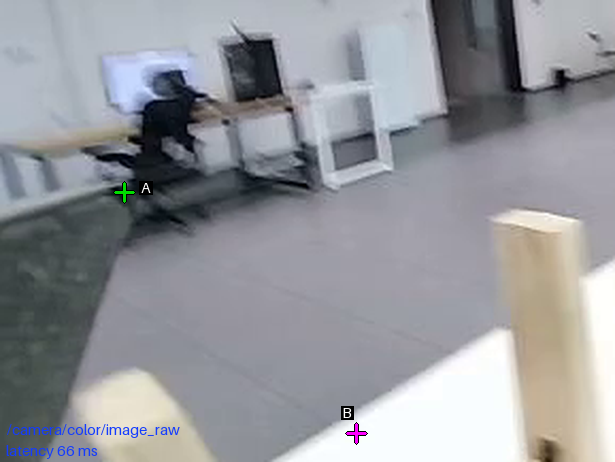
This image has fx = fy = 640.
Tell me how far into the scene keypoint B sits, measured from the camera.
51.4 centimeters.
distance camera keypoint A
9.8 centimeters.
